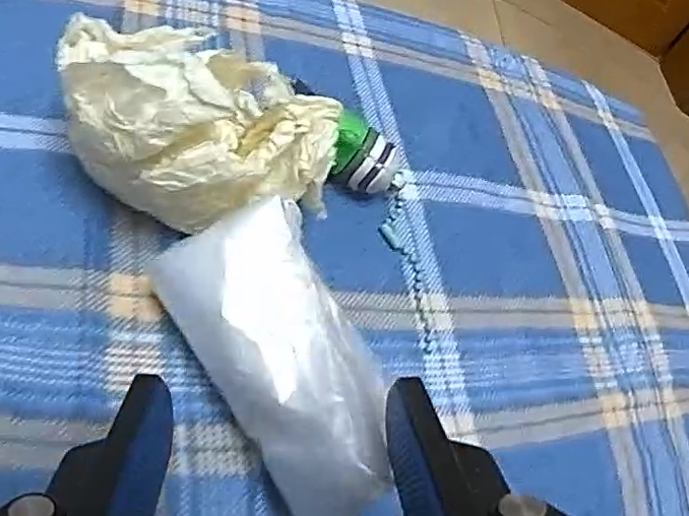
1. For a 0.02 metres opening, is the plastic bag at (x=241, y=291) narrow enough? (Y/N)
N
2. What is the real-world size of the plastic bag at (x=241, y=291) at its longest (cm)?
6.9 centimetres
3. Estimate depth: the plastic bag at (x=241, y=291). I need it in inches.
5.3 inches
